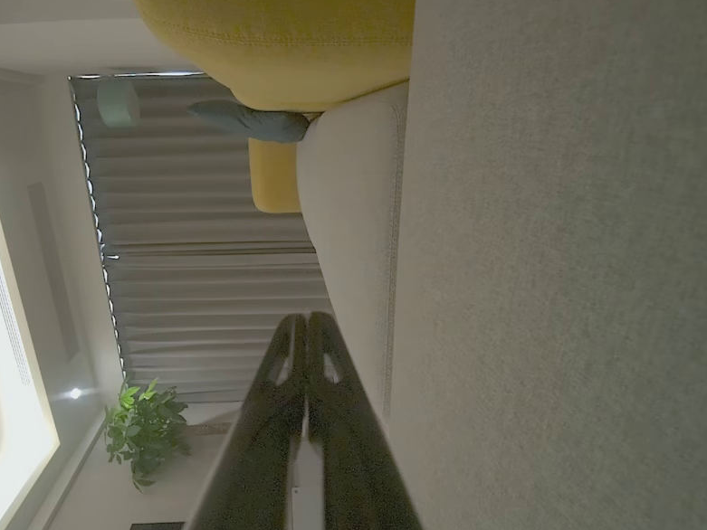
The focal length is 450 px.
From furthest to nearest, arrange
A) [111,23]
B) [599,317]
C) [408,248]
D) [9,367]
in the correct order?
[9,367] → [111,23] → [408,248] → [599,317]

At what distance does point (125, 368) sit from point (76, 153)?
2.035m

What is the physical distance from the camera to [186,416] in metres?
3.958

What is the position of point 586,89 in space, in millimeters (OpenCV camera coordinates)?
(84, -63, 173)

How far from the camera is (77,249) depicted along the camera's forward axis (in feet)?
11.948

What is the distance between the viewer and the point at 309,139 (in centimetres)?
179.7

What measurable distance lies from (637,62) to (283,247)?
152.46 inches

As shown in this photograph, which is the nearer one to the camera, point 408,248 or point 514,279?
point 514,279

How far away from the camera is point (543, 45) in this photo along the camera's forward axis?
7.75 inches

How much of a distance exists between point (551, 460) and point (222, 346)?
424.7cm

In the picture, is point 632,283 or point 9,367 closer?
point 632,283

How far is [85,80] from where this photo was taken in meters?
3.333

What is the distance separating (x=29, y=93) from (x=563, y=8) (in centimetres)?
417.2

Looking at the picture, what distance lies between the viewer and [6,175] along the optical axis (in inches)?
113.61

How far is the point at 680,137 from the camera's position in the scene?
5.46 inches

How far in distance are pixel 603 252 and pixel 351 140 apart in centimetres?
73.7

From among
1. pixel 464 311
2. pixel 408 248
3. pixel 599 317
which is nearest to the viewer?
pixel 599 317

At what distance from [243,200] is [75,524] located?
2776mm

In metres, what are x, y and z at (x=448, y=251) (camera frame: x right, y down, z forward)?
(0.060, -0.008, 0.293)

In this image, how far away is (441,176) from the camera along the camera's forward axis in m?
0.306

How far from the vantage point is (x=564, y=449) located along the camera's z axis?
0.187 m

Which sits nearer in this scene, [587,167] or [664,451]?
[664,451]

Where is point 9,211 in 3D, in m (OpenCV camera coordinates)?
(-2.428, -0.391, 2.898)
